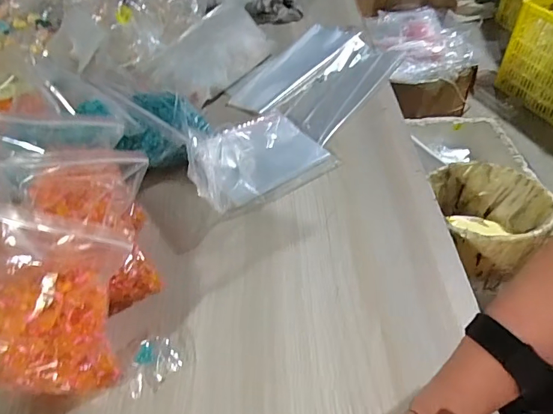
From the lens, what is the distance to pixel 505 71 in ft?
5.96

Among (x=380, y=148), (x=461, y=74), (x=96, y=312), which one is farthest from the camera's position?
(x=461, y=74)

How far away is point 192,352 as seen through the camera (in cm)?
44.5

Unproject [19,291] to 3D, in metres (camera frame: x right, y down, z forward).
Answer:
(-0.248, 0.082, 0.424)

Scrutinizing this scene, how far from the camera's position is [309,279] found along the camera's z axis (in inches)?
19.80

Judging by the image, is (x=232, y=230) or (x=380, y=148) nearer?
(x=232, y=230)

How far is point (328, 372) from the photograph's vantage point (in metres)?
0.44

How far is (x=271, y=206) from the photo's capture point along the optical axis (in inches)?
22.30

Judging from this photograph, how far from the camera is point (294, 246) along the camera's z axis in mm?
531

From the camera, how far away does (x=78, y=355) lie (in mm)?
394

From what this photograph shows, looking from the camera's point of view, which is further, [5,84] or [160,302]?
[5,84]

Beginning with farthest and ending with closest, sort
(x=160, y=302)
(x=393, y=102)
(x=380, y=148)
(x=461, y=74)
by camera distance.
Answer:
(x=461, y=74)
(x=393, y=102)
(x=380, y=148)
(x=160, y=302)

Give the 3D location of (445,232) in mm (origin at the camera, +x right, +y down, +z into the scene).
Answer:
(208, 31, 540)

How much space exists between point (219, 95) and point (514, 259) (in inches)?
19.06

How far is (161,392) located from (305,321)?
159mm

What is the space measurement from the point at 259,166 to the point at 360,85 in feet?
0.87

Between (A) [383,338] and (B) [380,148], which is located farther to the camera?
(B) [380,148]

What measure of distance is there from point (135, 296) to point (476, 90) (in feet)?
6.02

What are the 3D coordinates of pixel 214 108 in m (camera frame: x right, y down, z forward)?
(-0.099, -0.156, 0.697)

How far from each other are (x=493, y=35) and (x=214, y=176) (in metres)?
2.08

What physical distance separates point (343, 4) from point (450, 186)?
574mm

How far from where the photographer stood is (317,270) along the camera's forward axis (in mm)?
511

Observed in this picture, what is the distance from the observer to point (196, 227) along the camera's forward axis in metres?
0.56
